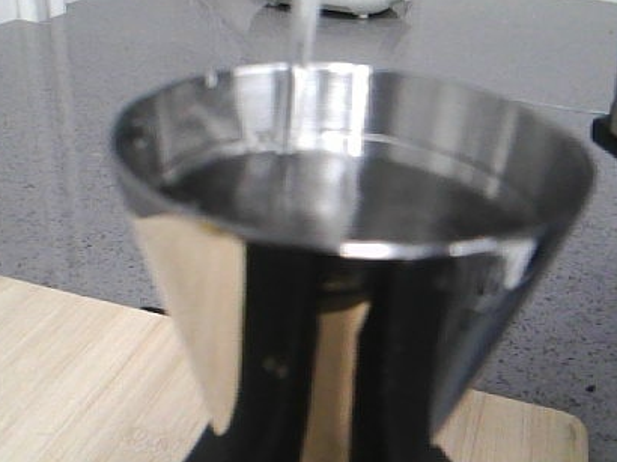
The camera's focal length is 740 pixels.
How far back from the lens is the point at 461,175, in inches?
4.3 in.
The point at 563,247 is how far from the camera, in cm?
45.4 cm.
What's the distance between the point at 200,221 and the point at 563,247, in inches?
16.7 in.
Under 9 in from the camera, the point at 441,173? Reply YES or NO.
YES.
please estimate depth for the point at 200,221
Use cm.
6.3 cm.
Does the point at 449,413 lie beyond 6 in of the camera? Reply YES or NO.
NO.
